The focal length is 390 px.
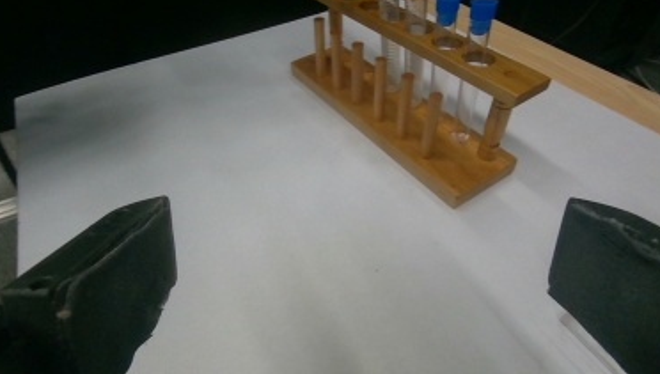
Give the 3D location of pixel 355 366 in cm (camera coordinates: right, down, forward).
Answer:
(1.4, 9.9, 21.3)

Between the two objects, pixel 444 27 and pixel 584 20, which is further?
pixel 584 20

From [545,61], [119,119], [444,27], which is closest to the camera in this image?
[444,27]

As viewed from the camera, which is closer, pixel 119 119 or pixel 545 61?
pixel 119 119

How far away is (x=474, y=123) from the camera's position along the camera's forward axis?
35.8cm

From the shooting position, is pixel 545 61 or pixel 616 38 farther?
pixel 616 38

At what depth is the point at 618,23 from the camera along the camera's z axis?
4.469ft

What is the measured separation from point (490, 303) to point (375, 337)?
75 mm

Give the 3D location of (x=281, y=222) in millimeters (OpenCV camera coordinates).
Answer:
(-36, 26, 284)

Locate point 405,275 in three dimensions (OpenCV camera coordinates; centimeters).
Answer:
(4.9, 5.8, 25.1)

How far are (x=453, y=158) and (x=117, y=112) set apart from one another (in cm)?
32.8

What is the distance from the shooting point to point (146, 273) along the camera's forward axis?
0.245 ft

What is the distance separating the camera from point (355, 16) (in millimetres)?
338

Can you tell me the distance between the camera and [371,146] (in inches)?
13.39

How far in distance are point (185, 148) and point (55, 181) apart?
0.110 m

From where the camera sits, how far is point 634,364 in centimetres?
7.1

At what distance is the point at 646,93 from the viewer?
41.6 cm

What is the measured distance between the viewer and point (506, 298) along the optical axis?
0.238 m

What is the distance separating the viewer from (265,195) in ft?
0.993

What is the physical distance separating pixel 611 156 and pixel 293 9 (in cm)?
52.6

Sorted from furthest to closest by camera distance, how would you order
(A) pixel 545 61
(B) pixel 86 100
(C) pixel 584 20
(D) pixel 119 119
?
(C) pixel 584 20, (A) pixel 545 61, (B) pixel 86 100, (D) pixel 119 119

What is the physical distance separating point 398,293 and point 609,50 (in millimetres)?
1625

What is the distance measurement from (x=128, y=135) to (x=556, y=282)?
14.64 inches
